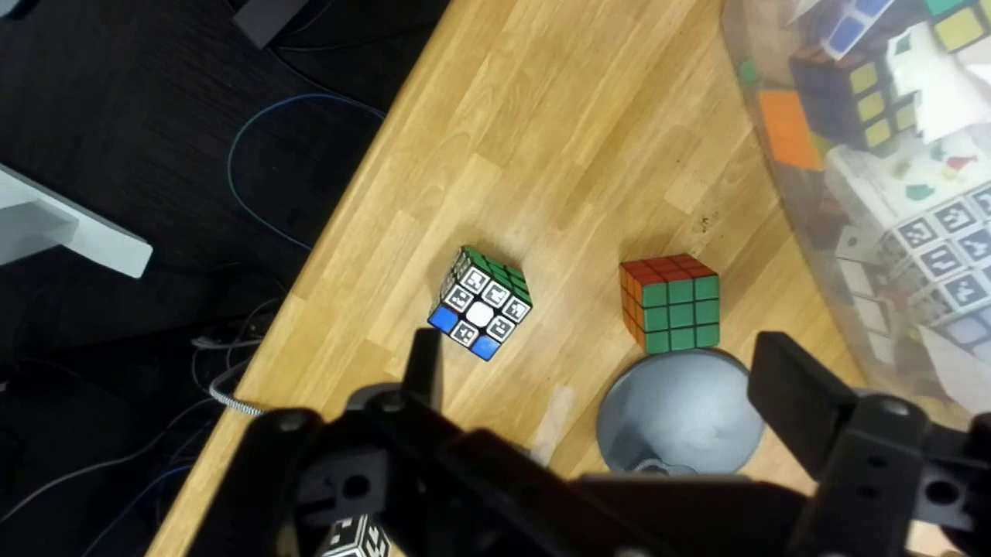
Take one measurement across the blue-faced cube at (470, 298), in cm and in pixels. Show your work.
Physical size ≈ 5.9 cm
Opposite edges: (443, 284), (519, 323)
Size in the image = √((519 − 443)² + (323 − 284)²) = 85 px
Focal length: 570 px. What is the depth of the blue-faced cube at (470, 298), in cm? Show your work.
Depth = focal length × physical size ÷ size in the image = 570 × 5.9 ÷ 85 = 39.6 cm
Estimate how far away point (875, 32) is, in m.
0.281
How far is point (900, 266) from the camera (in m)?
0.329
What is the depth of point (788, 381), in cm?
14.1
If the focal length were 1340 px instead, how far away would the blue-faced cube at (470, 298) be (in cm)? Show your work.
Depth = focal length × physical size ÷ size in the image = 1340 × 5.9 ÷ 85 = 93.0 cm
